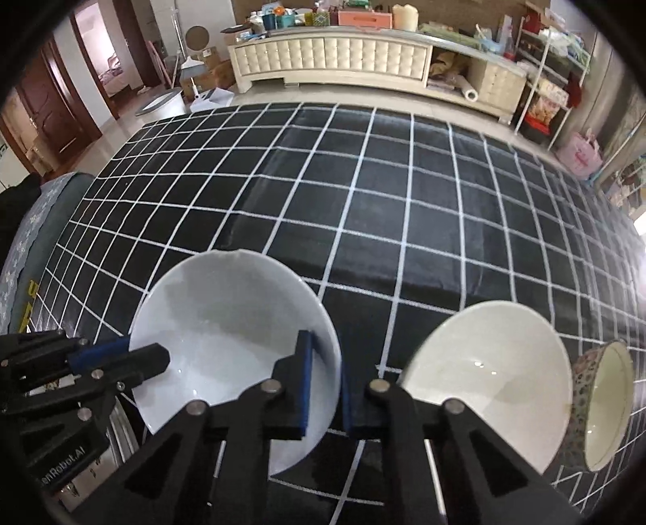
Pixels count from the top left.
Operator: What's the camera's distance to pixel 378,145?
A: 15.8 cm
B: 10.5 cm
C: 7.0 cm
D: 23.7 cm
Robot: D
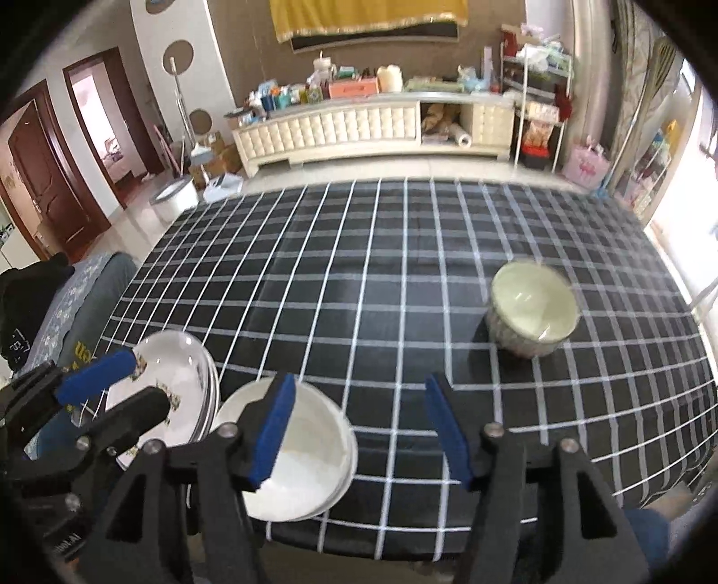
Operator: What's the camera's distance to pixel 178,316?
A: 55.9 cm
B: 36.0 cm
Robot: B
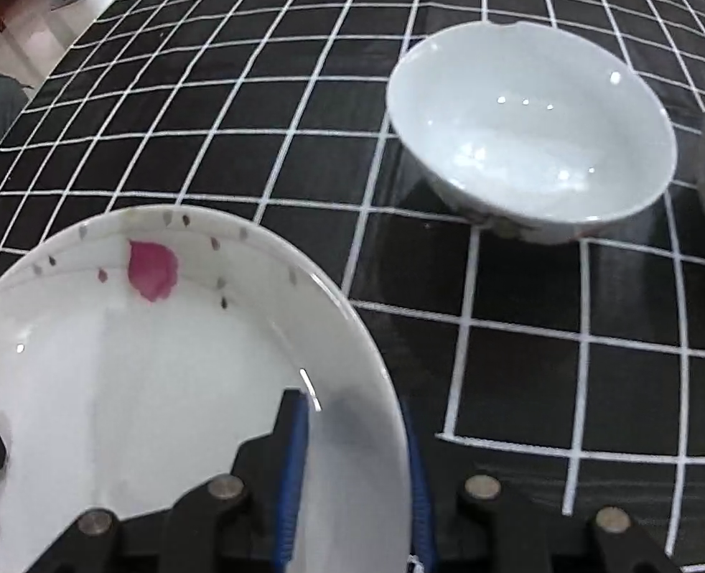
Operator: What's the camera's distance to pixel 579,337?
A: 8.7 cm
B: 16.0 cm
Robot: B
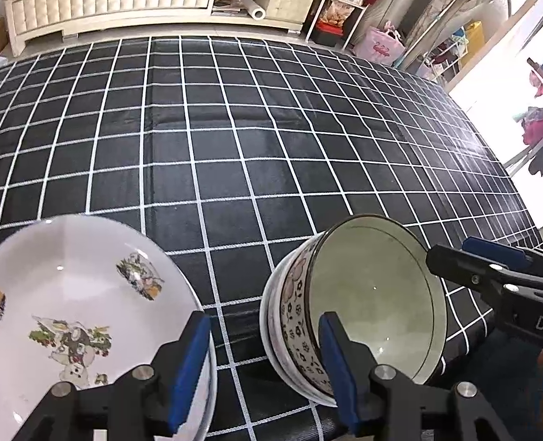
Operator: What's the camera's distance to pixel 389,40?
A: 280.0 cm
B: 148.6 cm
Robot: B
